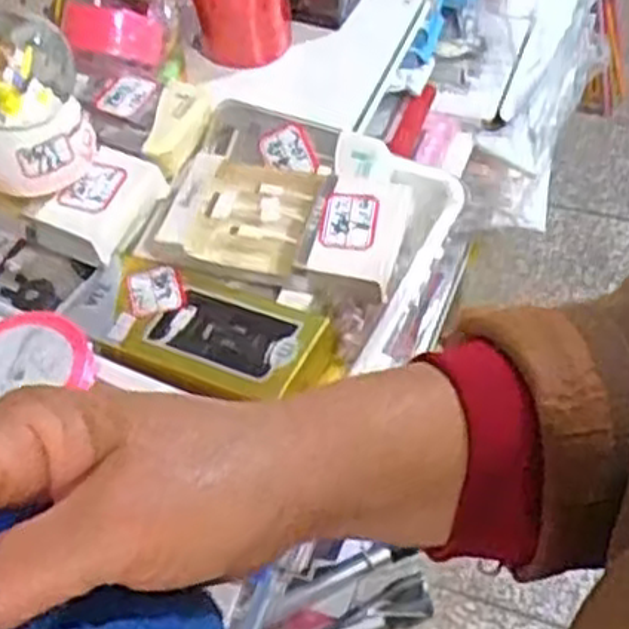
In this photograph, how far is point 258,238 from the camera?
64.2 cm

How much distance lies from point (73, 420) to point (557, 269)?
1.644 m

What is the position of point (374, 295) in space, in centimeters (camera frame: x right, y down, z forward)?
(3.9, -1.2, 62.3)

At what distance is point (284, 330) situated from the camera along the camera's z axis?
623 millimetres

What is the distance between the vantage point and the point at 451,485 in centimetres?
32.1

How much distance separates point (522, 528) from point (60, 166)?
0.435 m

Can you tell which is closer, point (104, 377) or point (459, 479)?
point (459, 479)

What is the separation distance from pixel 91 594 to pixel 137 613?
14 mm

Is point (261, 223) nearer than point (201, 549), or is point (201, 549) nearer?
point (201, 549)

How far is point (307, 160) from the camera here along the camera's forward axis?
0.704 meters

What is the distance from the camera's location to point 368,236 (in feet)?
2.080

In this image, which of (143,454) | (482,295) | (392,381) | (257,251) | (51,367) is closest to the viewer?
(143,454)

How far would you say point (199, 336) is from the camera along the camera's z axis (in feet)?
2.055

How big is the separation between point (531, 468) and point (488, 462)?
0.049 ft

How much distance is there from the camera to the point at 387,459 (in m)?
0.295

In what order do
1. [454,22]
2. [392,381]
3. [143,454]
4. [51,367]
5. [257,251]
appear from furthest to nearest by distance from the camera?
[454,22]
[257,251]
[51,367]
[392,381]
[143,454]

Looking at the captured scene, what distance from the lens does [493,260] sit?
1782mm

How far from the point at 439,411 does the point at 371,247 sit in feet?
1.079

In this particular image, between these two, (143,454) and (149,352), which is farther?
(149,352)

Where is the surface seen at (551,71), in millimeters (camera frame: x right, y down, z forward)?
(388, -398, 1578)

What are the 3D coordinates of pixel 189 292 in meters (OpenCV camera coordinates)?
(-0.083, -0.014, 0.643)

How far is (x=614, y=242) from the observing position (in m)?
1.879

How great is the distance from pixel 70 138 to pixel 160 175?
72 millimetres
